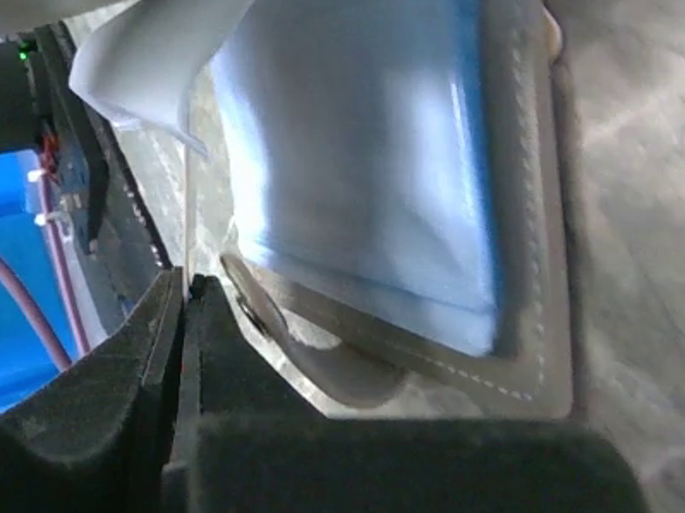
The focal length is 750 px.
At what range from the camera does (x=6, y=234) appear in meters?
0.542

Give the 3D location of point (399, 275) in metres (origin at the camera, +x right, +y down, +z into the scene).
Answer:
(0.009, 0.003, 0.135)

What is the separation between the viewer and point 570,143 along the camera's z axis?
109 mm

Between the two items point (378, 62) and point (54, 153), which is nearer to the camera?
point (378, 62)

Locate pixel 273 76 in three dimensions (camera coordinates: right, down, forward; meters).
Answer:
(-0.015, -0.038, 0.153)

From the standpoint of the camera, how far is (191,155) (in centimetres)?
23.9

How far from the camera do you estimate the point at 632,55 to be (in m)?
0.097

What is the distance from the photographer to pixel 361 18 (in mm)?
123

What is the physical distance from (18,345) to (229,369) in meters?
0.472

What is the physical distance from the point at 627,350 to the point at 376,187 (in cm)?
4.7

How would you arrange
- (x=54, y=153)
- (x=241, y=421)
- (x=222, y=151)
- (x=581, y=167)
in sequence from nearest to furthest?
(x=241, y=421) → (x=581, y=167) → (x=222, y=151) → (x=54, y=153)

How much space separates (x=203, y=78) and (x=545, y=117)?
133 mm

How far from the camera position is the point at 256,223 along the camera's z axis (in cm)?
18.2

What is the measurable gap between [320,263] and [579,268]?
60mm

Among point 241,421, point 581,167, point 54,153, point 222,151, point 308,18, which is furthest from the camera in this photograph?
point 54,153

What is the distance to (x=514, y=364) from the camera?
123 millimetres

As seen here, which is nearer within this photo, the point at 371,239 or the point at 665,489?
the point at 665,489

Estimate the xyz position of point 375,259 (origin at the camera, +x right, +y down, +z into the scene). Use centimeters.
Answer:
(0.5, 0.0, 14.1)

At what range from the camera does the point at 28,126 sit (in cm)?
38.3

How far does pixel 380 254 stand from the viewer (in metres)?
0.139

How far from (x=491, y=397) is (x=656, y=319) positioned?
34 millimetres

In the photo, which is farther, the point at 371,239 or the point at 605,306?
the point at 371,239
